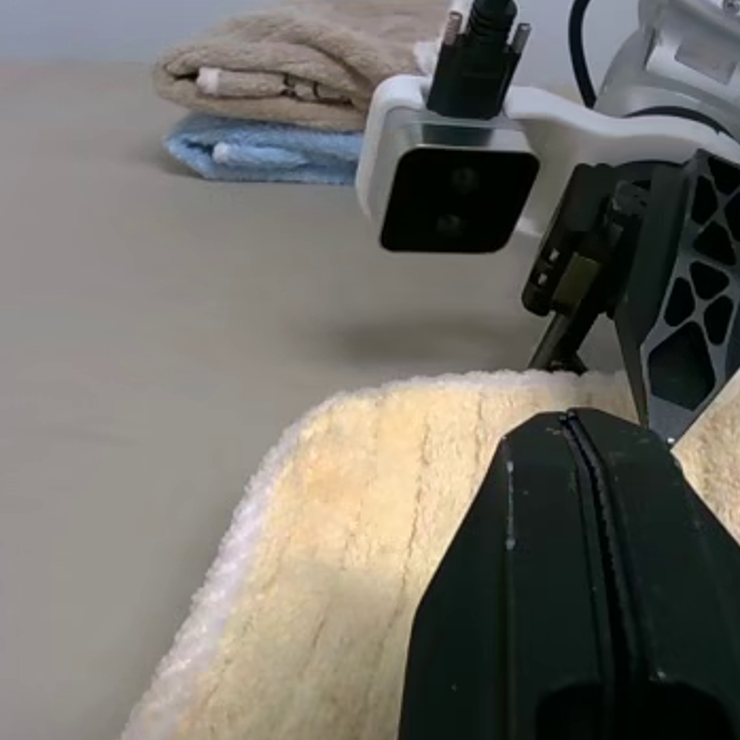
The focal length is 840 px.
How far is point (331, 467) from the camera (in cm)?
21.0
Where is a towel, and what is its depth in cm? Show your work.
Pixel: (221, 149)
Endpoints: (259, 180), (266, 123)
Span in the image = √((266 - 259)² + (180 - 123)²) = 57 px
Physical span ≈ 3.2 cm
Depth = focal length × physical span / span in the image = 840 × 3.2 / 57 = 47.2 cm
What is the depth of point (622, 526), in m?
0.07
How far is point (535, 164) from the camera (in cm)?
22.3
